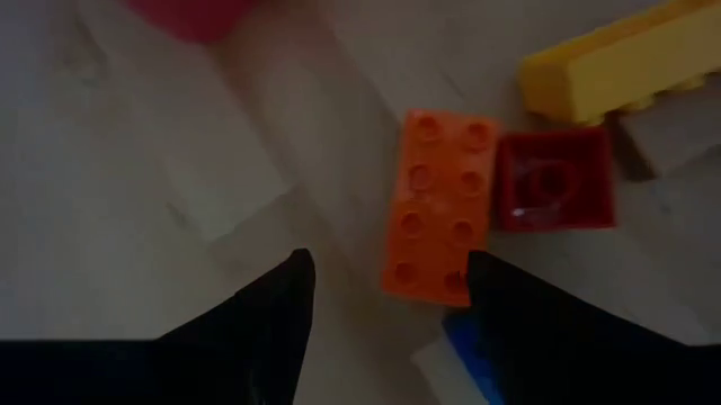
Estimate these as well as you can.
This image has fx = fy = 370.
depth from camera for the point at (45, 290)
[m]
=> 0.157m
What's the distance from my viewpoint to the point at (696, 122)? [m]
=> 0.120m
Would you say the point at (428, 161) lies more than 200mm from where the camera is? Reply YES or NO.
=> NO
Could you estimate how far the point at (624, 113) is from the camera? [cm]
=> 11.9cm
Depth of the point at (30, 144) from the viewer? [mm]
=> 165mm
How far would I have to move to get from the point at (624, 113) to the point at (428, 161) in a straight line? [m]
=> 0.067m
